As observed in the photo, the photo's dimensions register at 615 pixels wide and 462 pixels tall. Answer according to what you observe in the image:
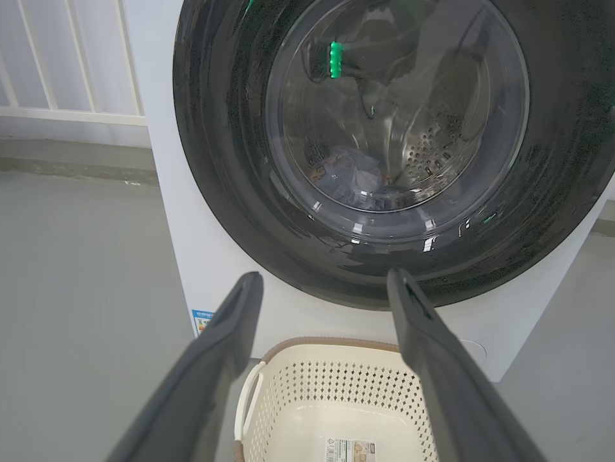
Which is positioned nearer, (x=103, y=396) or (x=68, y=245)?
(x=103, y=396)

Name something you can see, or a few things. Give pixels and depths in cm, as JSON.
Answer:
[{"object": "white washing machine", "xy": [214, 270], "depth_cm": 48.2}, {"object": "washing machine door", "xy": [565, 160], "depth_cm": 29.0}, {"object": "raised ledge", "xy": [47, 158], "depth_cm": 121.7}]

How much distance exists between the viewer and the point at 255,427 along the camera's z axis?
1.377 ft

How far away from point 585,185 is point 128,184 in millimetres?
1354

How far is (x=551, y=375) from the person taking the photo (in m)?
0.565

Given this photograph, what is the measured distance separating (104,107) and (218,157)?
3.525 feet

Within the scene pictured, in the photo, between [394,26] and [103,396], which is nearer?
[394,26]

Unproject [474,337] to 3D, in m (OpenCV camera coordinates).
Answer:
(0.267, 0.172, 0.486)

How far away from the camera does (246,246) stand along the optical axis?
0.409m

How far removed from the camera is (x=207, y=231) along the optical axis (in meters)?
0.444

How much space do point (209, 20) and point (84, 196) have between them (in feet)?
3.668

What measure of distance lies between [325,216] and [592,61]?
31.6 centimetres

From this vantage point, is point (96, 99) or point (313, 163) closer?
point (313, 163)

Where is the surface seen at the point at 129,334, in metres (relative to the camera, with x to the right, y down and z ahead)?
(-0.358, 0.209, 0.658)

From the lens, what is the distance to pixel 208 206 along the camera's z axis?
0.421 meters

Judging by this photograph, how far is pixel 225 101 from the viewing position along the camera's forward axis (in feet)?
1.082

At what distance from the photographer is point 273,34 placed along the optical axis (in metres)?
0.306

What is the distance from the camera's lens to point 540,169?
0.306 meters
